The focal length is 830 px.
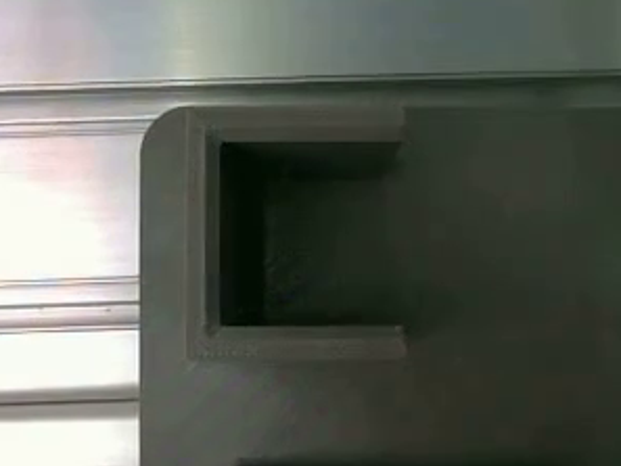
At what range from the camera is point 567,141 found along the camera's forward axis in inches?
6.51

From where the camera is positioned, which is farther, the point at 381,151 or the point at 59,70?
the point at 59,70

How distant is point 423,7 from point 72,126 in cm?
7.6

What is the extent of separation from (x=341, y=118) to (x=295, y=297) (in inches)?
1.86

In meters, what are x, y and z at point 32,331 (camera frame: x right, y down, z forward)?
(-0.057, 0.020, 0.169)

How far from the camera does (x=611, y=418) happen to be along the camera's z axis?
0.161 meters

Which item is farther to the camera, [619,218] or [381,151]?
[619,218]

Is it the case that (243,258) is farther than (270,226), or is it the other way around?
(270,226)

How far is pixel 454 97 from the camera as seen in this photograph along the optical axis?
0.570 ft

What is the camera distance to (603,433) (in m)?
0.161

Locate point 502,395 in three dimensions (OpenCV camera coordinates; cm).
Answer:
(3.8, 3.2, 16.1)

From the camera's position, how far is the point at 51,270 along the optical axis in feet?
0.552

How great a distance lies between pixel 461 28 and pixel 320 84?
31mm

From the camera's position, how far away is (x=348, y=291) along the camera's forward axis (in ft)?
0.535

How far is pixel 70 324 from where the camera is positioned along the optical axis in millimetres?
169

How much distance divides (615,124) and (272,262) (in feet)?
0.242

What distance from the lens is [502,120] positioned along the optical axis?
6.54 inches

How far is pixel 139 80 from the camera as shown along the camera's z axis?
17.2 cm

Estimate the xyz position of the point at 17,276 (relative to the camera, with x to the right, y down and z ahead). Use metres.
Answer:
(-0.059, 0.009, 0.168)

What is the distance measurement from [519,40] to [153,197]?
0.081 meters
